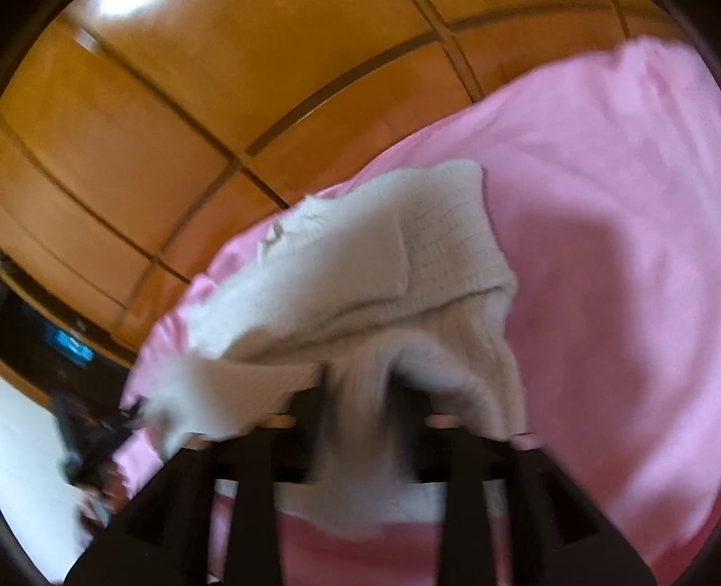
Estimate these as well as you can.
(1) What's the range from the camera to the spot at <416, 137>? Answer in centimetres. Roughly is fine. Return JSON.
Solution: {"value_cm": 37}
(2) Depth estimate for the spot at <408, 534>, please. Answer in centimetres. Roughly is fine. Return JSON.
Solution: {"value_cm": 14}
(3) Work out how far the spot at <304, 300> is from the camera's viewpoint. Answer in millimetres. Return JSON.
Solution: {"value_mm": 279}
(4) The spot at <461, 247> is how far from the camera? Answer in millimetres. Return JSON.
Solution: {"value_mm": 203}
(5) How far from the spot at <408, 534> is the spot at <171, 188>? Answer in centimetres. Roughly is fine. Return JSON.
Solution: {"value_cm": 64}
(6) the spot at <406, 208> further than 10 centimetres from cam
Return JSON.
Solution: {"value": true}
